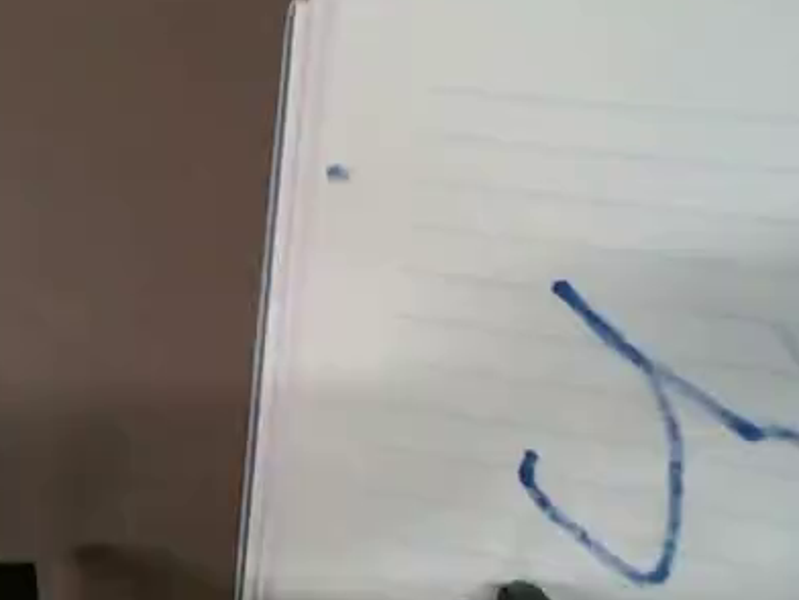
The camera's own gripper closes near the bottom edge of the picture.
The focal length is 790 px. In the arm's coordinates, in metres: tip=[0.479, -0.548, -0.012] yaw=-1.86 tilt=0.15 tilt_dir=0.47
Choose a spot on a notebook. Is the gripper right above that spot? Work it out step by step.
Notebook: at (614, 321)
Going straight down, the gripper lands at: (275, 578)
Gap right in the image ≈ 0.061 m
Gap up in the image ≈ 0.051 m
Image right, in the arm's axes = (cos(yaw), sin(yaw)) = (cos(-1.86), sin(-1.86)) = (-0.285, -0.958)
Image up, in the arm's axes = (-sin(yaw), cos(yaw)) = (0.958, -0.285)
Move = gap right × image right + gap up × image up = 0.061 × (-0.285, -0.958) + 0.051 × (0.958, -0.285) = (0.031, -0.073) m
Goal = tip + move = (0.479, -0.548) + (0.031, -0.073) = (0.510, -0.621) m
Length of the move = √(0.031² + (-0.073)²) = 0.079 m
Lined up (within 0.02 m)? 0.079 ≥ 0.02, so no
